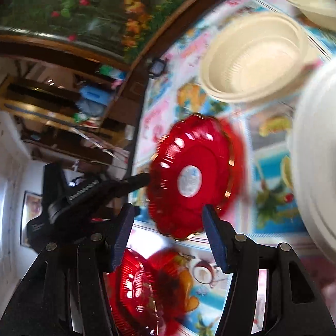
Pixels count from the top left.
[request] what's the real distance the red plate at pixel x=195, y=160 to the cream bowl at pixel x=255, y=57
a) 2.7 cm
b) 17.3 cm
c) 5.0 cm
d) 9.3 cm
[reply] b
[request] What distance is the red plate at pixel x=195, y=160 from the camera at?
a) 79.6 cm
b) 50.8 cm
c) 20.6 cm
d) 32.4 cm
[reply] c
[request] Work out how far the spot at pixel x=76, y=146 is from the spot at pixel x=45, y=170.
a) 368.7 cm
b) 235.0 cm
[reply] a
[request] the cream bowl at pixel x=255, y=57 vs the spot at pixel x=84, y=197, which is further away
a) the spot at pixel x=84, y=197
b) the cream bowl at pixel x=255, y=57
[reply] b
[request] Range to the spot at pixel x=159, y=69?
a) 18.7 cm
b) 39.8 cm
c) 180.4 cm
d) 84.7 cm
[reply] b
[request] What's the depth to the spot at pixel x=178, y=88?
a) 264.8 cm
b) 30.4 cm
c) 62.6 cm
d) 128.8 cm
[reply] b
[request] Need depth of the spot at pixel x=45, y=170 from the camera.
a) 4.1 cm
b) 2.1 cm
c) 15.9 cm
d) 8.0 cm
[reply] c
